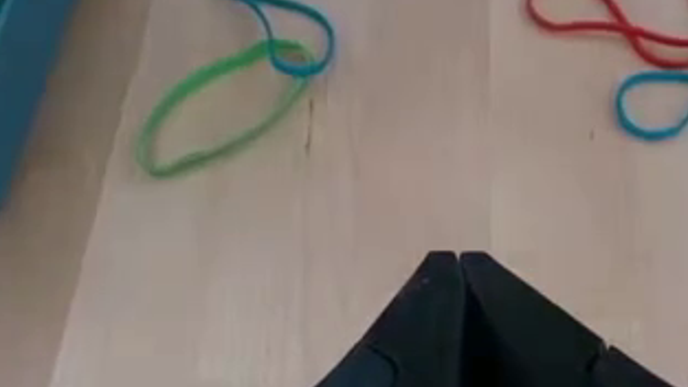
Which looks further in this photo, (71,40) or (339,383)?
(71,40)

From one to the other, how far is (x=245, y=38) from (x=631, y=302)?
6.84 inches

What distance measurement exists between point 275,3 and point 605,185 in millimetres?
148

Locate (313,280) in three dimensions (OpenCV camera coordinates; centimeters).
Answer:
(-1.0, 2.9, 23.8)

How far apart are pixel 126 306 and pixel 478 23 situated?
0.167m

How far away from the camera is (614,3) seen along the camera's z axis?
27.4 cm

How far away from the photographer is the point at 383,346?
7.3 cm

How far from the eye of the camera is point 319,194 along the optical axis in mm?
252

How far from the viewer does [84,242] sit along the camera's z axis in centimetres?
25.3

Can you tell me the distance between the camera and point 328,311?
9.18 inches

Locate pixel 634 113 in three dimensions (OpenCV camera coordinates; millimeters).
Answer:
(105, -29, 253)

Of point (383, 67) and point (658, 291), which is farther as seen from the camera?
point (383, 67)

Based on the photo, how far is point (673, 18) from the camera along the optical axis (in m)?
0.269

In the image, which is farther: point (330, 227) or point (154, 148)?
point (154, 148)

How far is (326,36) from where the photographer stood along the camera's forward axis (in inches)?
11.06

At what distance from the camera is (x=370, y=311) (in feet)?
0.761

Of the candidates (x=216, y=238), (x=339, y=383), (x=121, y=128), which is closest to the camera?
(x=339, y=383)

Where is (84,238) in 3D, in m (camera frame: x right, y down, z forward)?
(-0.091, 0.016, 0.254)

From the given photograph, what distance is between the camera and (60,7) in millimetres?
278

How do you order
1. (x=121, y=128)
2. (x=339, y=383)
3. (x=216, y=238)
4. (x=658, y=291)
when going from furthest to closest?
(x=121, y=128) > (x=216, y=238) > (x=658, y=291) > (x=339, y=383)

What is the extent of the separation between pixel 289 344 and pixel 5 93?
129 millimetres

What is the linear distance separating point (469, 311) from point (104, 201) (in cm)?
20.2

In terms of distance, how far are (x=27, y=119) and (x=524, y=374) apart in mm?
239
